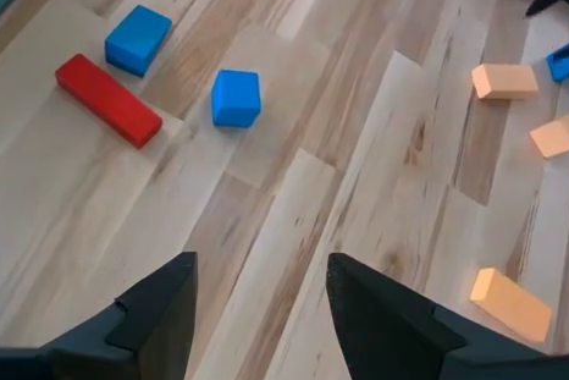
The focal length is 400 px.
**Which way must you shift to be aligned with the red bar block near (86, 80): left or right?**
left

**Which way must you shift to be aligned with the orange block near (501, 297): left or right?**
right

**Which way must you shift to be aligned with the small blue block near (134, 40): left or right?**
left

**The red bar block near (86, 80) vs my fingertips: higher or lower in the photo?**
higher

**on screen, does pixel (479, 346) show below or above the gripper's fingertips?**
below

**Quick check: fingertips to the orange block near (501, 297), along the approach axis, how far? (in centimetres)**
around 16.8 centimetres

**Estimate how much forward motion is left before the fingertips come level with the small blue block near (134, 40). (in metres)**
around 0.208 metres

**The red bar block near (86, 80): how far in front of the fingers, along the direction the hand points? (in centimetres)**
around 18.6 centimetres

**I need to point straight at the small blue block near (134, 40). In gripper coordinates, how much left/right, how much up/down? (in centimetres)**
left: 8.1 centimetres / up: 6.9 centimetres

